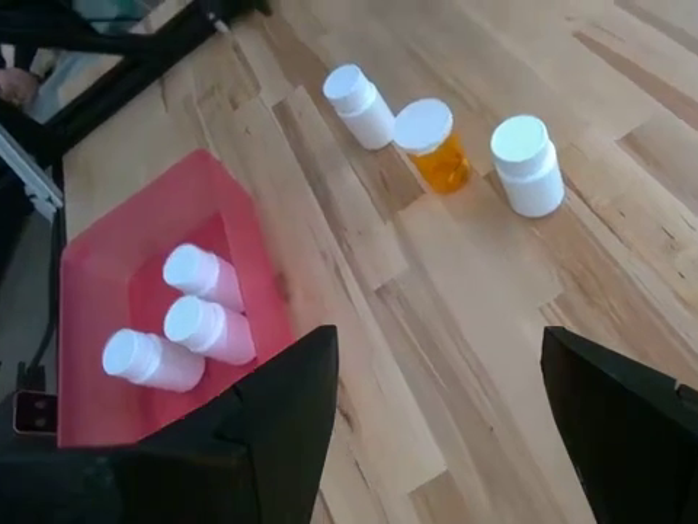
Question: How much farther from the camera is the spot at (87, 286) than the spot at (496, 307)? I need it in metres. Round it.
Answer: 0.17 m.

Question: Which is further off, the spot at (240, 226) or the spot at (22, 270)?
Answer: The spot at (22, 270).

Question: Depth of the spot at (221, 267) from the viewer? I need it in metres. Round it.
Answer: 0.41 m.

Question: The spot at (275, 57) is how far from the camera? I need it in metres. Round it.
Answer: 0.58 m.

